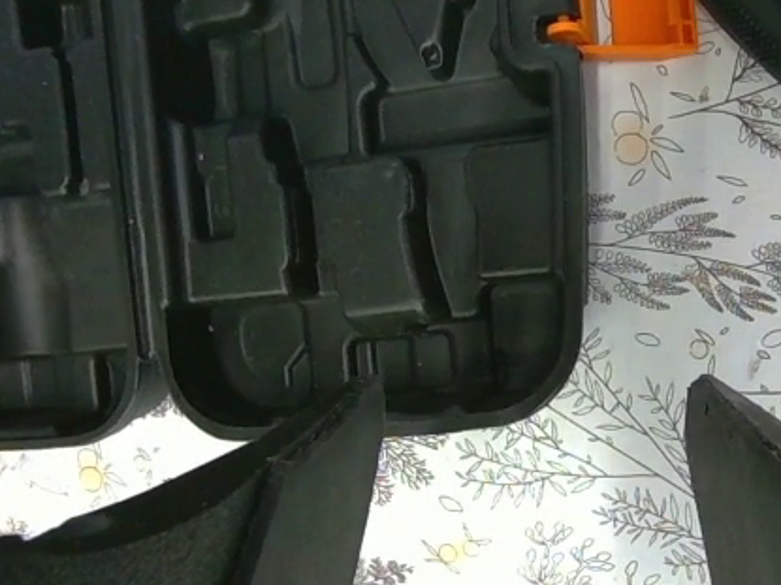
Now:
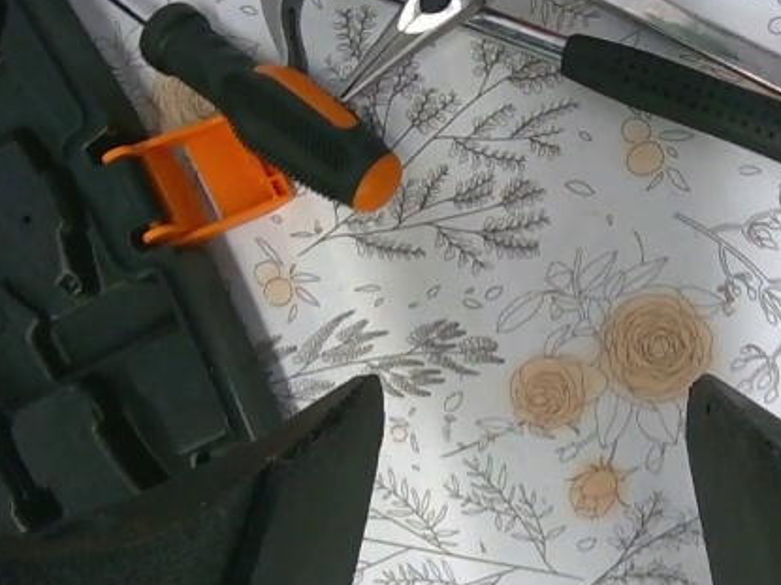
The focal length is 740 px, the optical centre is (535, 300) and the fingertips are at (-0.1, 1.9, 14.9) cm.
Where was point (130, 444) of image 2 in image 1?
[426, 247]
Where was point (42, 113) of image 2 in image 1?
out of view
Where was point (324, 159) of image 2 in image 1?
out of view
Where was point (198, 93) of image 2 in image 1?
out of view
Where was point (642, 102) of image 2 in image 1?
out of view
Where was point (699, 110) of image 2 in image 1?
out of view
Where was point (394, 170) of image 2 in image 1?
out of view
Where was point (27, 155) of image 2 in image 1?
out of view
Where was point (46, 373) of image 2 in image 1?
[360, 143]
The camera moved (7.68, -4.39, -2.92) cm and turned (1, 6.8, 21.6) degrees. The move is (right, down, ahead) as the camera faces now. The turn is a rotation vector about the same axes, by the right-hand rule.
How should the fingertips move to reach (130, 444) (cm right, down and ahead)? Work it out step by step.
In image 1: (426, 247)
Lens distortion: small
With the camera's turn undone = (426, 247) rotated by (-1, -6.8, -21.6) degrees = (327, 320)
Shift in x = 327 - 130 = 197 px
Pixels from centre = 327 - 535 = -208 px
Depth = (focal length * move right - pixels from centre * move ahead) / shift = (740 * 7.68 - (-208) * (-2.92)) / 197 = (5683.2 - 607.36) / 197 = 5075.84 / 197 = 25.8 cm
Right of the camera ≈ -14.3 cm
Down from the camera ≈ 5.1 cm
Offset = (right, down, depth) - fingertips = (-14.3, 5.1, 25.8) - (-0.1, 1.9, 14.9) = (-14.2, 3.2, 10.9) cm
Between the fingers? no
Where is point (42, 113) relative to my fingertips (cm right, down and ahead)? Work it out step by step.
In image 1: out of view, so can't triangulate
Depth ≈ 25.2 cm
Right of the camera ≈ -17.1 cm
Down from the camera ≈ -6.5 cm
Offset = (right, down, depth) - fingertips = (-17.1, -6.5, 25.2) - (-0.1, 1.9, 14.9) = (-17.0, -8.4, 10.3) cm
Between the fingers? no
